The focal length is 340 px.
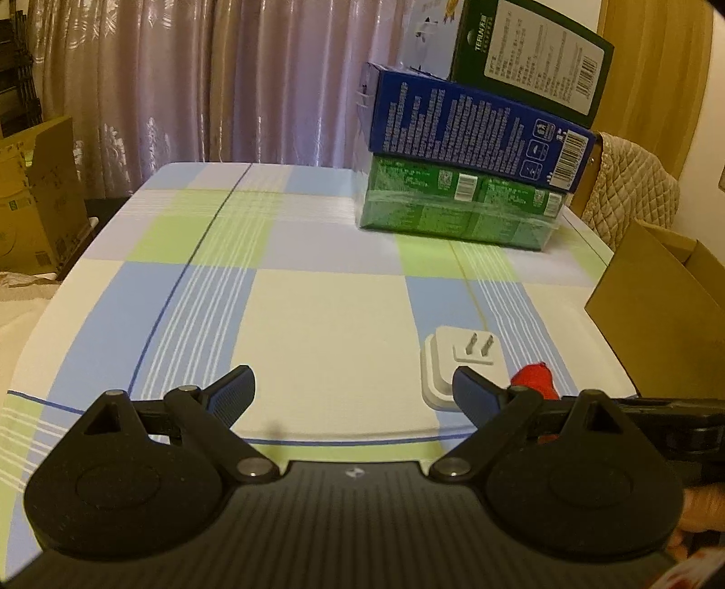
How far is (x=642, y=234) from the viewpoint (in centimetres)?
25.1

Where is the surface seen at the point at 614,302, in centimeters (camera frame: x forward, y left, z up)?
(29.3, -28.7, -1.6)

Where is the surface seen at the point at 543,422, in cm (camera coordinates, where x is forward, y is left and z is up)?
(8.0, -5.4, -3.8)

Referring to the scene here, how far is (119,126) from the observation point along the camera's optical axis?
105.7cm

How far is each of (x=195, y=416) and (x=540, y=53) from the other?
1.354ft

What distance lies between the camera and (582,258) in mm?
443

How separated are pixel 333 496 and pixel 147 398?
0.668 feet

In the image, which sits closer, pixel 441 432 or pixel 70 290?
pixel 441 432

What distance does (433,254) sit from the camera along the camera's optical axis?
14.91 inches

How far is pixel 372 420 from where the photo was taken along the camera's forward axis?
0.214 metres

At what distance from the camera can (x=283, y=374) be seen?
9.17 inches

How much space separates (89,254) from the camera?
292mm

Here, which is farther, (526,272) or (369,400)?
(526,272)

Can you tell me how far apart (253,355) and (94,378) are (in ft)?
0.431

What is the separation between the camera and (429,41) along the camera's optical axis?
334mm

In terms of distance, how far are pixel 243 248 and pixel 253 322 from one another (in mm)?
105

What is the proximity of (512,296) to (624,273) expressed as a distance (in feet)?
0.443

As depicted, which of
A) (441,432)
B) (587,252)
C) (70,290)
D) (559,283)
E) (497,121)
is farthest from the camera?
(587,252)

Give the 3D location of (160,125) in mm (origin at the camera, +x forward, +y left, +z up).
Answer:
(1110, 799, 672)

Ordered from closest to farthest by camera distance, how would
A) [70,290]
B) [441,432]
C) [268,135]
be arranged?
[441,432], [70,290], [268,135]

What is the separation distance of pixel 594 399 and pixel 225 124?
4.444 feet

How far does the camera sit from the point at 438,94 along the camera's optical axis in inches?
11.47

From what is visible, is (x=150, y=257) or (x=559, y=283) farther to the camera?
(x=559, y=283)
